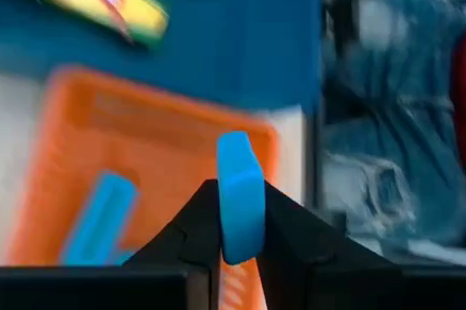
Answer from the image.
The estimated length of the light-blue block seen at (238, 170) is 0.035 metres.
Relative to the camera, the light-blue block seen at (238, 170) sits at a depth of 0.083 metres.
